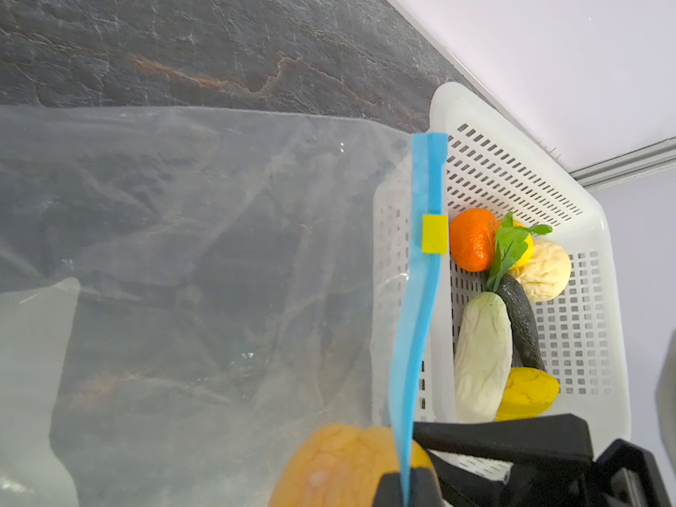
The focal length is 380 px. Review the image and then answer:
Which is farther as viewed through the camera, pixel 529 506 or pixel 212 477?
pixel 212 477

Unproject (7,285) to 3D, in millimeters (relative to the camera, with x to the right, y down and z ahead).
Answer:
(-142, 14, 192)

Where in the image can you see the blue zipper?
[426,179]

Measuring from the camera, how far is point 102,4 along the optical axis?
0.240 metres

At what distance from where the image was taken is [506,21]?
45.1 cm

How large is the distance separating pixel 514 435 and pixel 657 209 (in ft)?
2.338

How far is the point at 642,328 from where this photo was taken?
596 mm

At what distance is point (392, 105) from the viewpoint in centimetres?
38.0

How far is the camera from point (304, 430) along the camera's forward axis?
0.852 ft

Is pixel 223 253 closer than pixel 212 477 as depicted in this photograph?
No

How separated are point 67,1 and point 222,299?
0.537 feet

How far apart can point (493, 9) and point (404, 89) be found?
166 millimetres

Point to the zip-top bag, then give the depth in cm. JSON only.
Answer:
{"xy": [143, 239], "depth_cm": 22.7}

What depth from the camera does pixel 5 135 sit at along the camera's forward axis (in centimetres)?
20.4

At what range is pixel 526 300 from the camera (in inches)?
15.75

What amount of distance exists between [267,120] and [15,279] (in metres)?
0.167

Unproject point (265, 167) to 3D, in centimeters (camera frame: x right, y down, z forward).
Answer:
(-4.8, -5.5, 28.1)

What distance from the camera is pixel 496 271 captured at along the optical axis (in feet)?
1.221

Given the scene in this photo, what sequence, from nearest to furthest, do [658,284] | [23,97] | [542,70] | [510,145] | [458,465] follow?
[458,465] → [23,97] → [510,145] → [542,70] → [658,284]
